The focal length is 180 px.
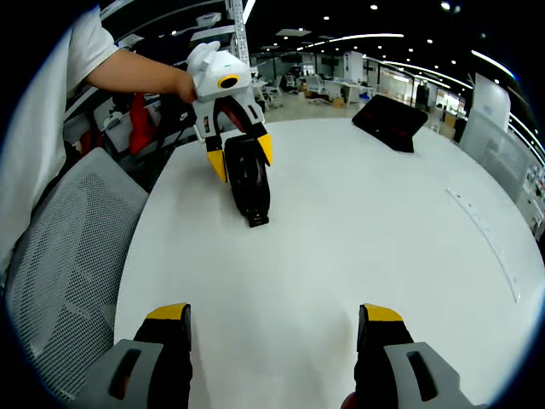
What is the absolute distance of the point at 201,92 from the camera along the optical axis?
18.1cm

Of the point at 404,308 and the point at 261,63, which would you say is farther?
the point at 261,63

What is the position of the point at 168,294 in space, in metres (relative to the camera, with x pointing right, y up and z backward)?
(-0.114, -0.082, -0.154)

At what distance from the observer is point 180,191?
0.30 meters

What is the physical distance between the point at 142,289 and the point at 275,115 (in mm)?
3443

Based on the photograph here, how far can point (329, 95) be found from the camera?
3.53 m

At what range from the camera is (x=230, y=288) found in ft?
0.52

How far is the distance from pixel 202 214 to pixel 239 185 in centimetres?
8.3

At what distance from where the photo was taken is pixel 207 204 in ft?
0.85

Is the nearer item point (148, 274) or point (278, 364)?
point (278, 364)

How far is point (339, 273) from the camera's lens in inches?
6.24

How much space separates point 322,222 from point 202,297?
15.7 centimetres

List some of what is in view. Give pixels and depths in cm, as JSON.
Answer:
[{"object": "hook", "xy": [256, 221], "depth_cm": 21.2}]

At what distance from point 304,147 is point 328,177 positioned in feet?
0.41

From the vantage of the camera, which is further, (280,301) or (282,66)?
(282,66)

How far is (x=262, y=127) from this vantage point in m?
0.25

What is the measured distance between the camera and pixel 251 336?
0.12 m

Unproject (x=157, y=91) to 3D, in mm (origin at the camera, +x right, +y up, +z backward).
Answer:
(-218, 231, -218)
